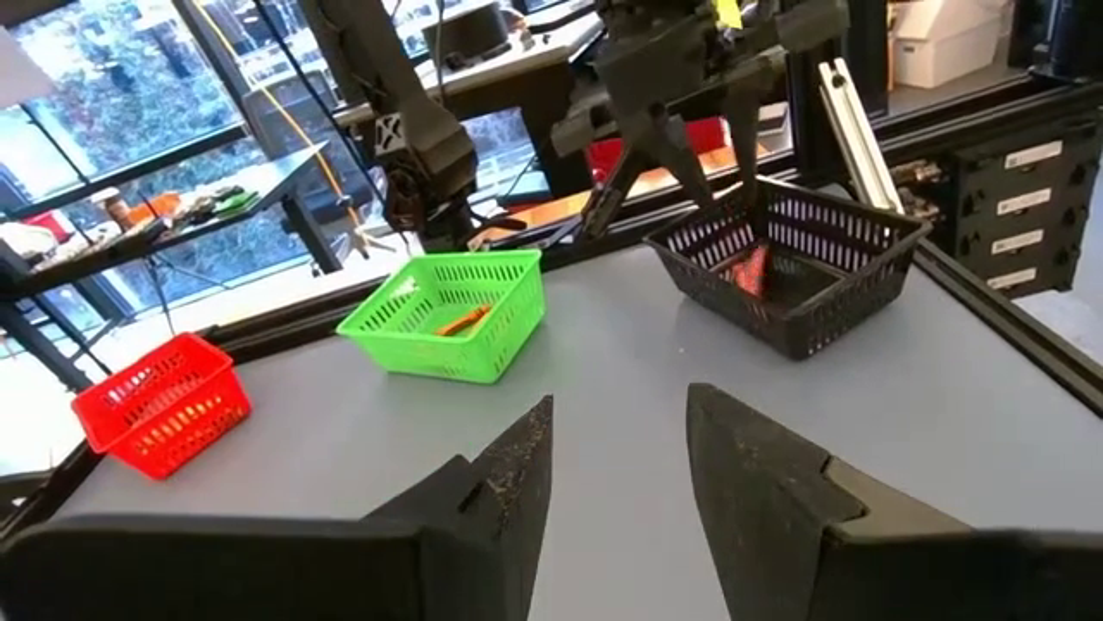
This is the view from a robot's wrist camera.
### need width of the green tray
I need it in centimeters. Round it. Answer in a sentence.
My estimate is 17cm.

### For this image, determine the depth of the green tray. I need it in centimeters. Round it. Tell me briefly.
53cm from the camera.

